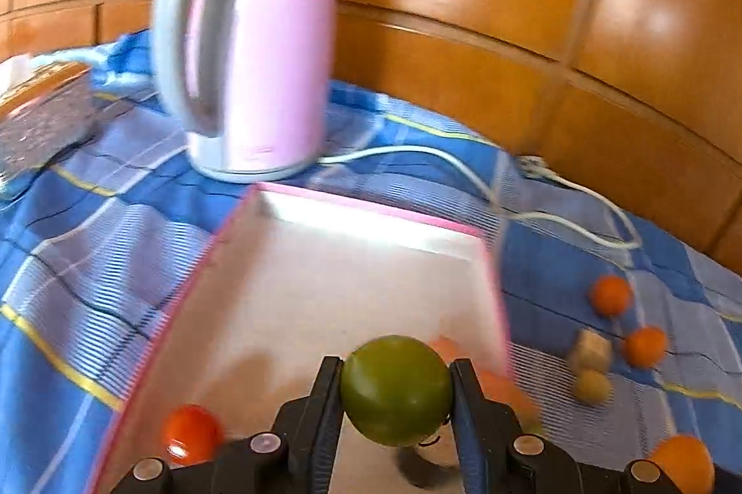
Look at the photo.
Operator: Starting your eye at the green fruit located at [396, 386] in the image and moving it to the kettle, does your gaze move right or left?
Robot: left
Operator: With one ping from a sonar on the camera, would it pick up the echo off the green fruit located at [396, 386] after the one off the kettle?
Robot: no
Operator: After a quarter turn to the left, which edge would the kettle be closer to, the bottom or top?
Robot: bottom
